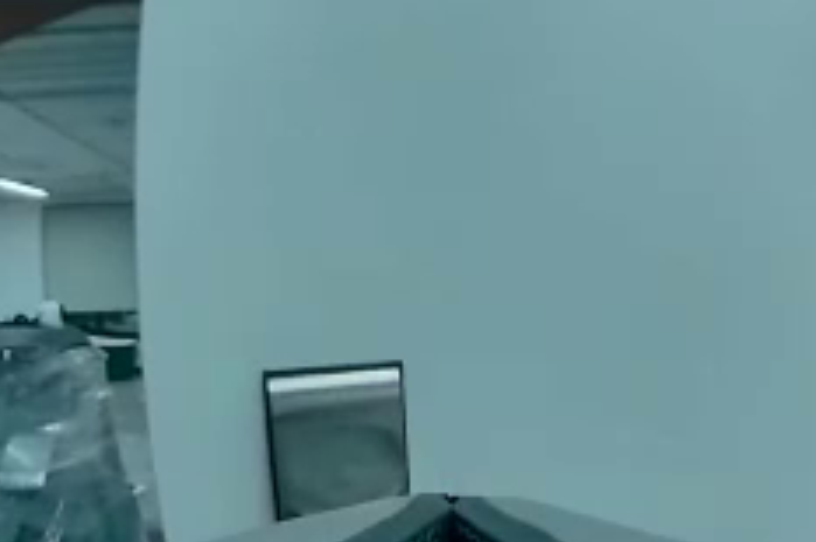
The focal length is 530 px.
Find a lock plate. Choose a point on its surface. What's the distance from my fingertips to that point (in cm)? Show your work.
Where the fingertips would meet: at (476, 487), depth ≈ 11.0 cm
Lock plate: at (341, 438), depth ≈ 24.5 cm
Forward = object depth − fingertip depth = 24.5 − 11.0 = 13.5 cm
Right of the fingertips ≈ -5.6 cm
Down from the fingertips ≈ 4.1 cm
Straight-line distance = √(forward² + right² + down²) = √(13.5² + (-5.6)² + 4.1²) = 15.2 cm
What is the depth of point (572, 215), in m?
0.29
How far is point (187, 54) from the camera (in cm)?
23.6
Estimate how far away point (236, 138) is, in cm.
24.2
